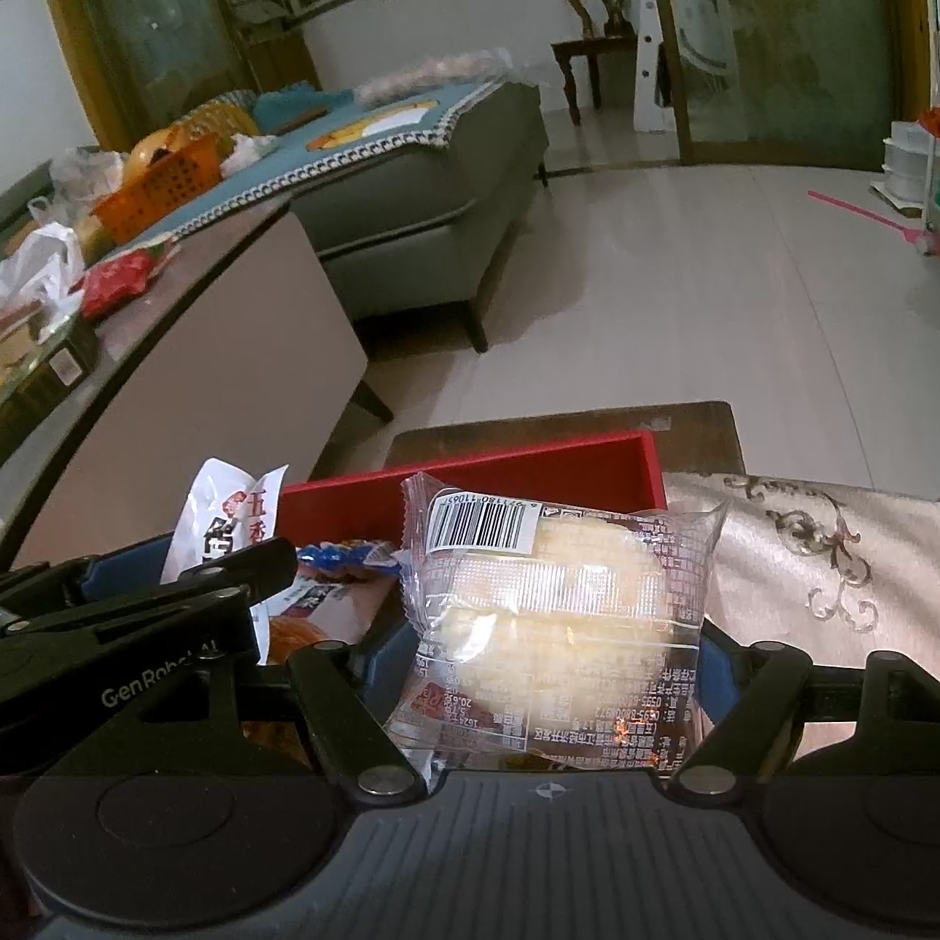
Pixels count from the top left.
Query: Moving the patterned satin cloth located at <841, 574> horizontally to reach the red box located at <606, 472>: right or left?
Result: Left.
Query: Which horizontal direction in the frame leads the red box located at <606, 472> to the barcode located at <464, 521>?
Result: Left.
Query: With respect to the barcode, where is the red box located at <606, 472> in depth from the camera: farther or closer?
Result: Farther.
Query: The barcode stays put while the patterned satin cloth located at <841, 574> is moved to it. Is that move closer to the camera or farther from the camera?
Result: Closer.
